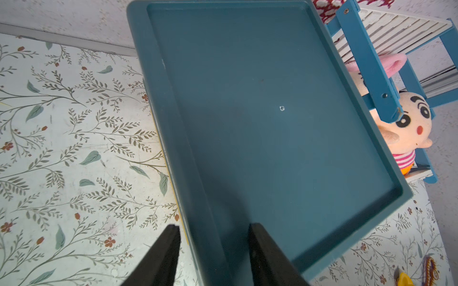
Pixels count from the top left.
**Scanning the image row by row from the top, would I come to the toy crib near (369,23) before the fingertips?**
Yes

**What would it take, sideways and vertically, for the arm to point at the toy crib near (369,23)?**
Right 23.8 centimetres, up 13.0 centimetres

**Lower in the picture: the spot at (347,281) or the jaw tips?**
The spot at (347,281)

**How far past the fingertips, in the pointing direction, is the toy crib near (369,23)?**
23.8 centimetres

